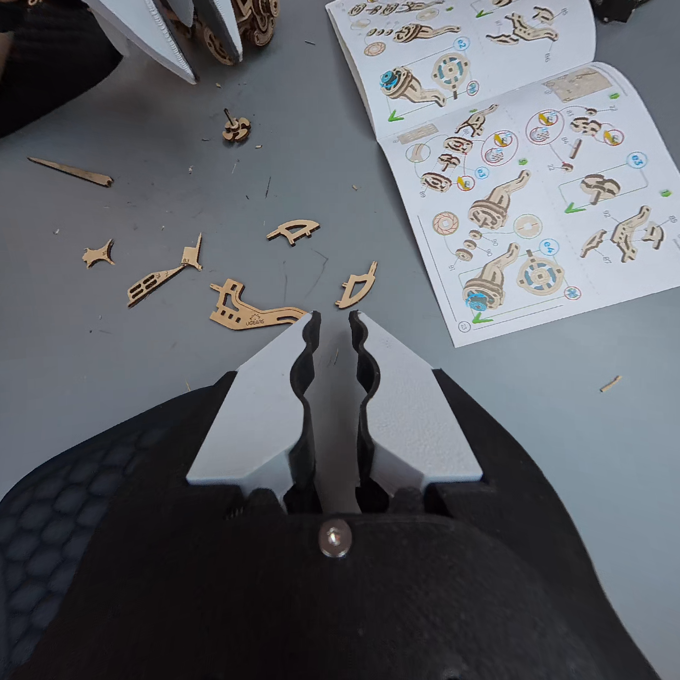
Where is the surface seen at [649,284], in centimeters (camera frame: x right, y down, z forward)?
(15.6, -2.8, 14.4)

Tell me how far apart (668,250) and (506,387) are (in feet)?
0.358

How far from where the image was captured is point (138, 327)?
0.193 m

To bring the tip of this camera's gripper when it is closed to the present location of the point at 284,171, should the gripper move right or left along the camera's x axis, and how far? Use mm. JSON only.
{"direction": "left", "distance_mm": 38}

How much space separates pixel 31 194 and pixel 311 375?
0.321m

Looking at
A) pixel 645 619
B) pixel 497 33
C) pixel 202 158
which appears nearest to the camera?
pixel 645 619

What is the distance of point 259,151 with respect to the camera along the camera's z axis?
213 millimetres

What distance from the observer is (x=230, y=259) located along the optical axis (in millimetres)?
194

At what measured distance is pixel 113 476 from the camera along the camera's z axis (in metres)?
0.150

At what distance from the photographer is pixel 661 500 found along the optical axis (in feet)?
0.405

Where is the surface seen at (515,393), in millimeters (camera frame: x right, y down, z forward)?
(89, 27, 144)

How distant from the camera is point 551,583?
4.8 centimetres

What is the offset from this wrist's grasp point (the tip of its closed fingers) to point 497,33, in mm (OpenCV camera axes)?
(101, -180, 26)

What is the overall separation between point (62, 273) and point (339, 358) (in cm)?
22.6

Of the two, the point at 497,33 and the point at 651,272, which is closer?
the point at 651,272

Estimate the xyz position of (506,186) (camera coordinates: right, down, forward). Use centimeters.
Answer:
(9.7, -9.0, 16.6)

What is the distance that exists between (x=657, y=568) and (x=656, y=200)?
0.581 ft

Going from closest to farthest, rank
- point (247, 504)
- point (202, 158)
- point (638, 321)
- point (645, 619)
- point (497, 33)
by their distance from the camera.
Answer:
1. point (247, 504)
2. point (645, 619)
3. point (638, 321)
4. point (497, 33)
5. point (202, 158)

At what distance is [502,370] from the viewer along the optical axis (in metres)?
0.147

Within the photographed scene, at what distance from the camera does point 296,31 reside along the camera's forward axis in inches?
9.35

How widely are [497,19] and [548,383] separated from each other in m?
0.228

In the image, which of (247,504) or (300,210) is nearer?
(247,504)

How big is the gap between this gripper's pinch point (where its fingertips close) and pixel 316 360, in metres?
0.031

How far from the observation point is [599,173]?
0.159 meters

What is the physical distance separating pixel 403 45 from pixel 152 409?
0.279 meters

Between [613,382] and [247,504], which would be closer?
[247,504]

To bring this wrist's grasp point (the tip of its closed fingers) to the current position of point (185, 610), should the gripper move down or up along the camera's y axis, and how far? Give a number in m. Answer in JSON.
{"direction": "down", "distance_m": 0.053}
